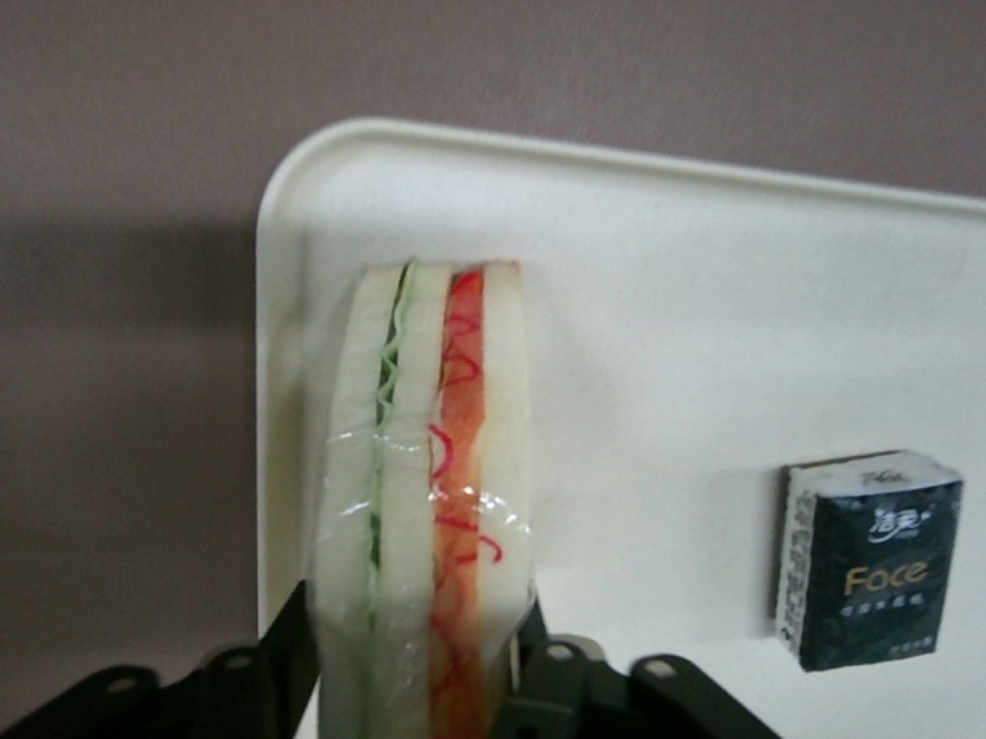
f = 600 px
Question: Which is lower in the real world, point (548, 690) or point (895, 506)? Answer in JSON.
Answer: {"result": "point (895, 506)"}

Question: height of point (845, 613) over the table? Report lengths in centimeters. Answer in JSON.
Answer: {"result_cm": 3.8}

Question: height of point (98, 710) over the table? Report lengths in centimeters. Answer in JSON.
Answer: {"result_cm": 11.2}

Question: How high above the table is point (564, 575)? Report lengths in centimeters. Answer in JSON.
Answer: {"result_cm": 0.0}

